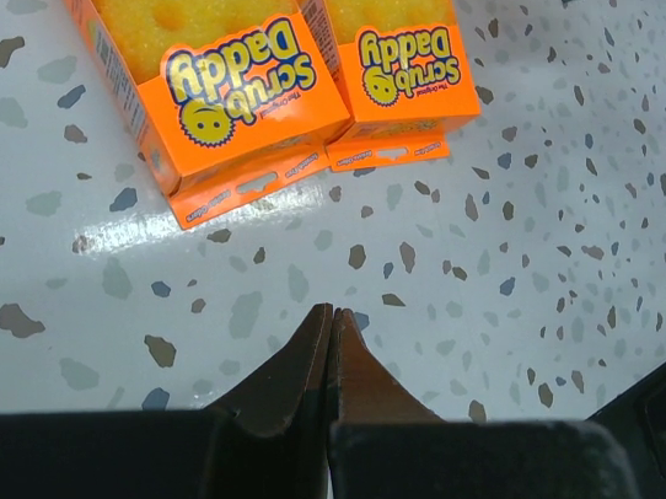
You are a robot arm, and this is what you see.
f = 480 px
1. I want to know how far the surface at (161, 14) is from the camera. No need to be exact.
229mm
2. Check whether the distance from the camera to the surface at (101, 4) exceeds 400mm. Write 1 for yes and 0 for no.
0
3. Compute the depth of the surface at (429, 328) in camera coordinates. No need to be exact.
322mm
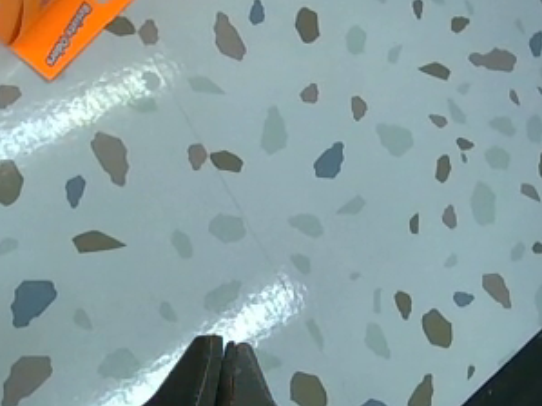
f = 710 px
4. I want to know how far the surface at (247, 312) is from the camera. No need to be exact.
274mm
5. Check whether the distance from the camera to the surface at (513, 171) exceeds 200mm. Write 1 for yes and 0 for no.
1
6. Compute the depth of the surface at (162, 196) in camera coordinates. No need to be exact.
267mm
